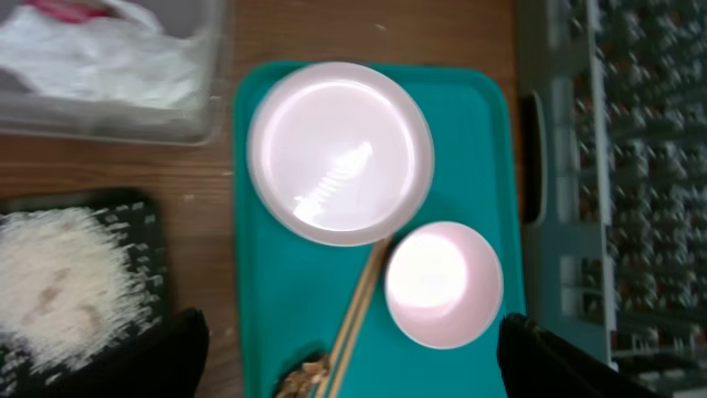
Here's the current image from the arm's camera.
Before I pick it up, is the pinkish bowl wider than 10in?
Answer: No
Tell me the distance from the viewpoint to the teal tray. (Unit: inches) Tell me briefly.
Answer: It's 14.1in away.
